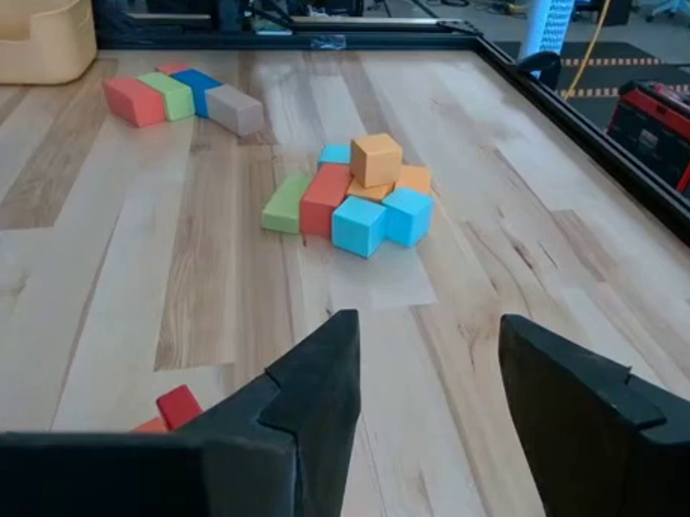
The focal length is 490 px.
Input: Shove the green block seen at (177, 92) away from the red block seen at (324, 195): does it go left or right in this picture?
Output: Left.
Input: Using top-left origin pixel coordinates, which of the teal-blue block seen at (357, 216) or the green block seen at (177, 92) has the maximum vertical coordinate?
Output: The teal-blue block.
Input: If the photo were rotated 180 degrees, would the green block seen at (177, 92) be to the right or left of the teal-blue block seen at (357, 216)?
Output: Right.
